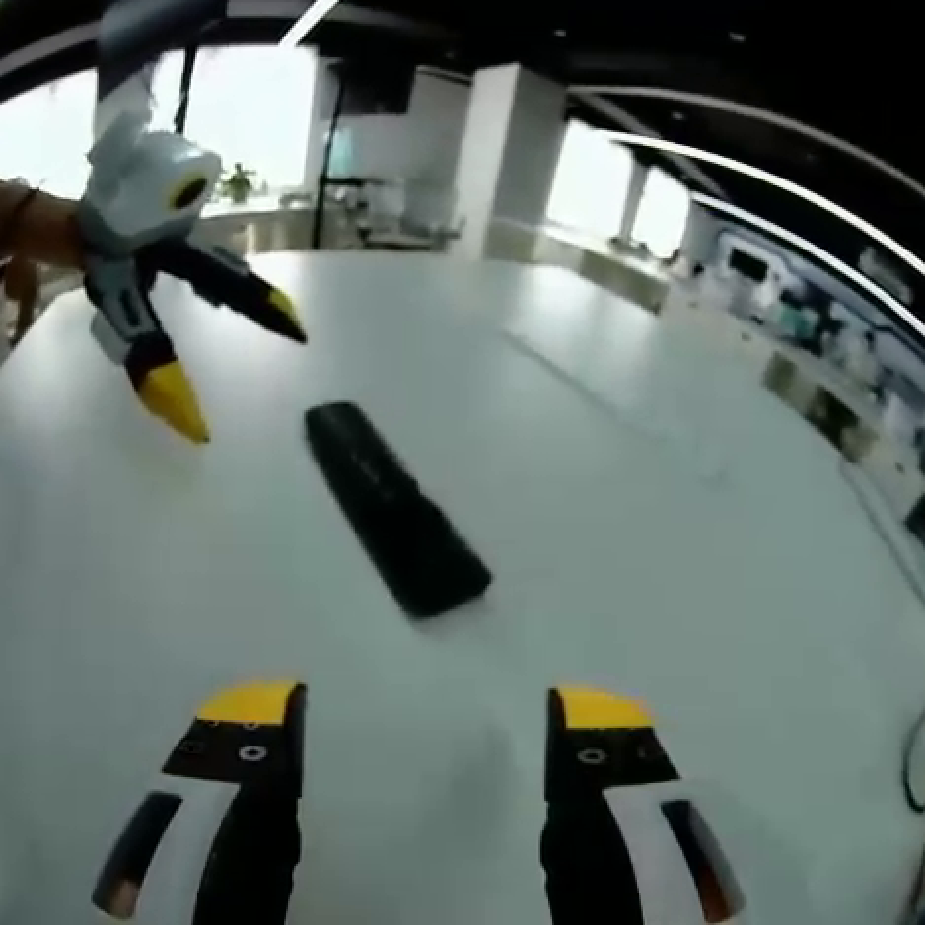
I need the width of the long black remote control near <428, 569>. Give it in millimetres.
38
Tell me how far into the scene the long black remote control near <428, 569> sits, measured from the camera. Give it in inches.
6.9
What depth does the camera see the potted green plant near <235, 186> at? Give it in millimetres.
2078
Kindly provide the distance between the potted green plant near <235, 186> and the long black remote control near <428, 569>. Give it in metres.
3.069
